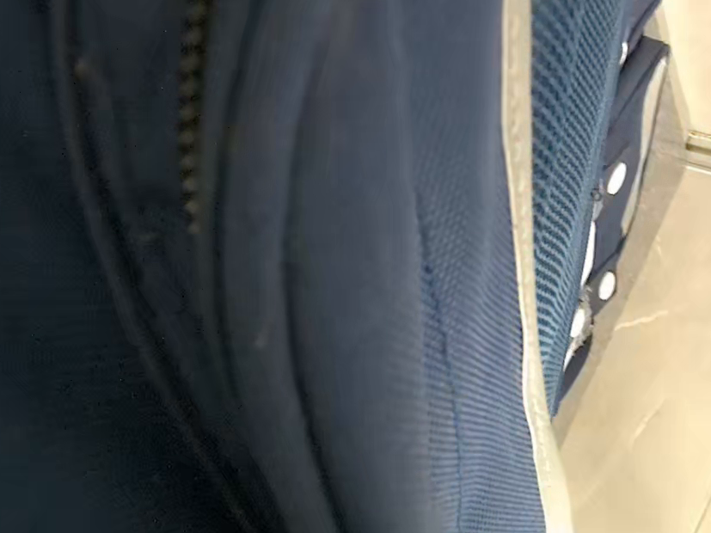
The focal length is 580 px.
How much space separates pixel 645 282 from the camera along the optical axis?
773 mm

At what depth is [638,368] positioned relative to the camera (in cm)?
75.4

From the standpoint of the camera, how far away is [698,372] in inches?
28.05

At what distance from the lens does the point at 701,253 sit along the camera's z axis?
2.428 ft

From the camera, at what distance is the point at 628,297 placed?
30.75 inches
